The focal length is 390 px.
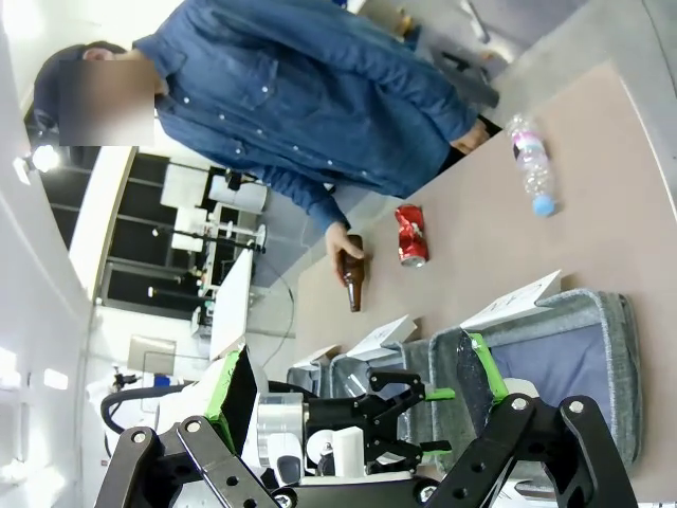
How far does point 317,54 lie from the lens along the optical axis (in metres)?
0.64

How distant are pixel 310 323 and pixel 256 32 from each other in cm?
87.3

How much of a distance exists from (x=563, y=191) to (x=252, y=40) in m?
0.58

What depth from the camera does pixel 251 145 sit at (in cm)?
80.9

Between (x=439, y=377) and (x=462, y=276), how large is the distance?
0.661ft

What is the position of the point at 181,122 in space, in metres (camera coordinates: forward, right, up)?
(0.755, -0.321, 0.306)

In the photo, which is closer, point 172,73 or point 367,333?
point 172,73

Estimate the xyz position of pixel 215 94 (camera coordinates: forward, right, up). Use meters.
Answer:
(0.669, -0.220, 0.324)

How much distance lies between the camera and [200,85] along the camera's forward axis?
658mm

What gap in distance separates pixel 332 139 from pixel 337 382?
51.5 centimetres

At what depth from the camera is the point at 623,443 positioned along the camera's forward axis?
0.932ft

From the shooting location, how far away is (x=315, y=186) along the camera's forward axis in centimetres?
93.0

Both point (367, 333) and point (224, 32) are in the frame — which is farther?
point (367, 333)

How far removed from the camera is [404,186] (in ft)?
2.77

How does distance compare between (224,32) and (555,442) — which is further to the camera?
(224,32)

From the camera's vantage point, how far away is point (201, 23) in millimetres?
581

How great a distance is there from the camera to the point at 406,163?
799 millimetres

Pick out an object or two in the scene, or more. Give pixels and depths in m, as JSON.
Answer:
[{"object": "red can", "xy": [409, 236], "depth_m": 0.745}]
